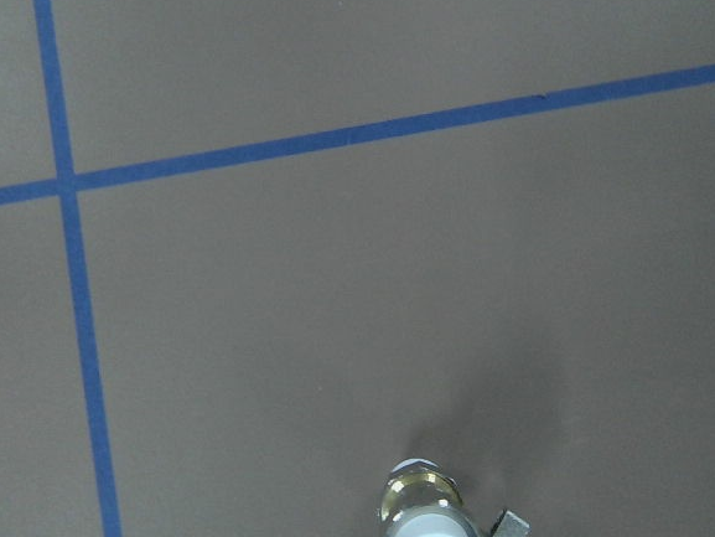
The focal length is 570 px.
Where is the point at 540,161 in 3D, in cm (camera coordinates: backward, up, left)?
(-32.0, 5.9, -10.2)

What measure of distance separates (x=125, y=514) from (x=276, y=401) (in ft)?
0.34

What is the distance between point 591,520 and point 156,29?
365mm

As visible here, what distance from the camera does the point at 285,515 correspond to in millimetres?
317

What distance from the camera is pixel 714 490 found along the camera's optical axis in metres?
0.31

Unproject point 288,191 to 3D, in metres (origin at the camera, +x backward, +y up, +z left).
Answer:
(-0.323, 0.043, 0.039)

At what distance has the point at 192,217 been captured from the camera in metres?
0.32

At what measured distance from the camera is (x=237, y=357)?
0.32 metres

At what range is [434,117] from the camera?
32.2cm

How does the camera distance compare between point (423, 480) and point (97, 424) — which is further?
point (97, 424)

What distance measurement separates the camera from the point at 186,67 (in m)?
0.33

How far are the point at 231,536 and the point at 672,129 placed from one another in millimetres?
332

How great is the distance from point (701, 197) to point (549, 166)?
8.5 centimetres

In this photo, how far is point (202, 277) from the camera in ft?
1.06

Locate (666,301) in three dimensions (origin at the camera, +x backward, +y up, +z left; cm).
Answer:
(-31.6, -1.8, -16.9)

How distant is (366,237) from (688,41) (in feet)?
0.69

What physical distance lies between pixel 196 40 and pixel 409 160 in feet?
0.46

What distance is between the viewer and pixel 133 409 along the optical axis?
0.32m

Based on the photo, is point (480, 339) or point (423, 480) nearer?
point (423, 480)

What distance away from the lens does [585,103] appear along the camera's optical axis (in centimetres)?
32.0
